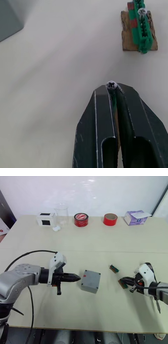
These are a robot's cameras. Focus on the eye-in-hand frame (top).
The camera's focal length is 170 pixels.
The z-distance from the camera to the small screw @ (111, 84) is 102 mm.
Seen from the camera, pixel (125, 49) lies at a depth of 134 mm.
The depth of pixel (19, 151) is 113 mm.
In this image, the depth of pixel (129, 92) is roughly 82 mm.
As far as I can tell, pixel (80, 47) is 141 mm from the camera.
From where the picture was taken, pixel (109, 75) is about 129 mm away.
